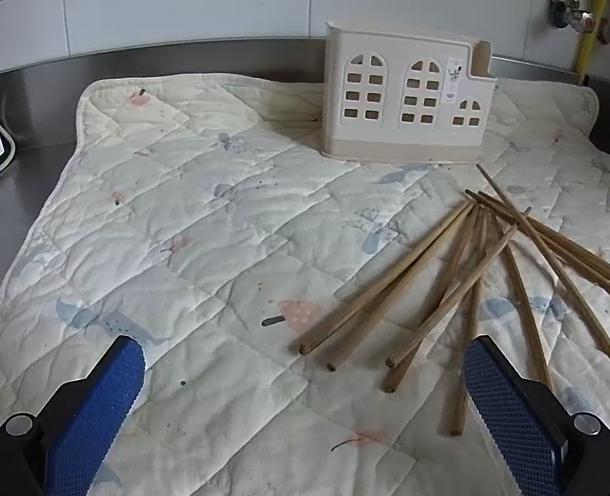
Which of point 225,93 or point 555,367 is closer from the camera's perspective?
point 555,367

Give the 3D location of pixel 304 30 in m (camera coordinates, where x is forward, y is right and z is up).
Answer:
(0.459, -0.001, 0.277)

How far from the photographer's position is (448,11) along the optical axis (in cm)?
45.0

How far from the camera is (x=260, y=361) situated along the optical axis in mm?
221

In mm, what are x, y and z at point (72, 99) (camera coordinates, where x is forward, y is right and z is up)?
(452, -318, 198)

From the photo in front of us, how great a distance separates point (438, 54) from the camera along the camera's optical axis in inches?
13.89

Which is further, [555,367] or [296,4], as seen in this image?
[296,4]

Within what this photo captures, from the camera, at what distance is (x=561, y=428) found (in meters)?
0.064

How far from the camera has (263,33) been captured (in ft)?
1.494

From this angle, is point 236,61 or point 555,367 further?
point 236,61

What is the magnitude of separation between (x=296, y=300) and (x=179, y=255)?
9.9cm

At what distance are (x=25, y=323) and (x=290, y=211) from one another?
0.231m

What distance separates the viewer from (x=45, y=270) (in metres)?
0.267

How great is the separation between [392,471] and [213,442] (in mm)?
89

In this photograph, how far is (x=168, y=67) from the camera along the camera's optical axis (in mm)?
446

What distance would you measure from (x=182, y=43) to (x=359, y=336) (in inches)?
16.25

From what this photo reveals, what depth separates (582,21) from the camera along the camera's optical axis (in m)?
0.390

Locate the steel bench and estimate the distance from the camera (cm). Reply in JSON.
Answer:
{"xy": [39, 126], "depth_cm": 46.7}
